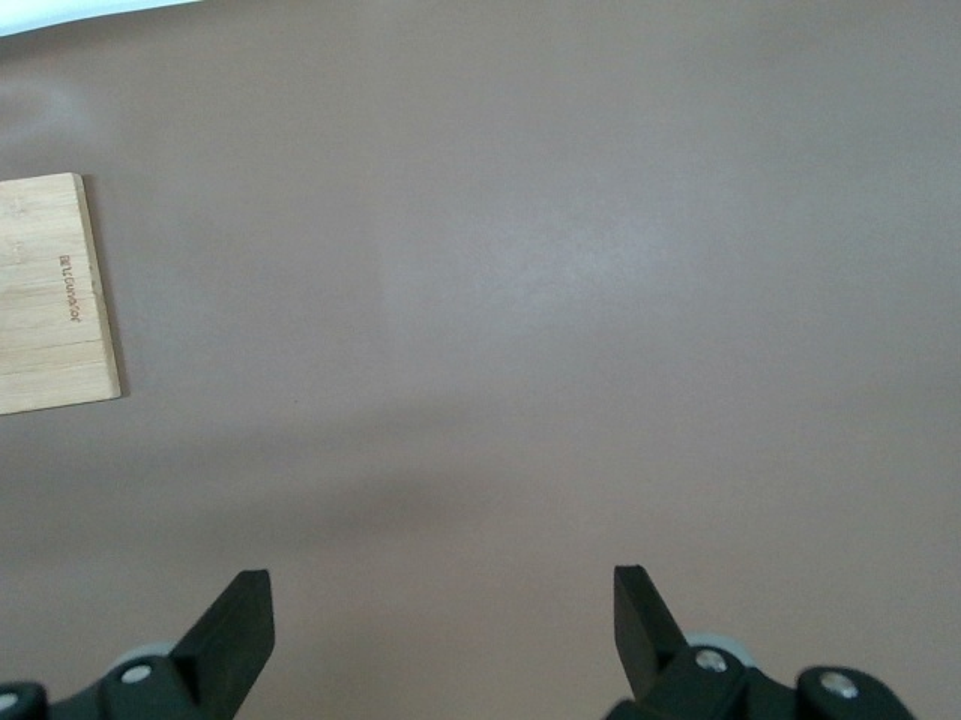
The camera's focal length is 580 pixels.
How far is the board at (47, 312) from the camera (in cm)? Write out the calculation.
Physical span: about 23.5 cm
Edges: (28, 179), (61, 405)
Span in pixels = sqrt((61 - 28)^2 + (405 - 179)^2) = 228 px
Depth = focal length * physical span / span in pixels = 580 * 23.5 / 228 = 59.8 cm
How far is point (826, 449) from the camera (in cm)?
62.8
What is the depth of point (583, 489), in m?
0.630
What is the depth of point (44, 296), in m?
0.599
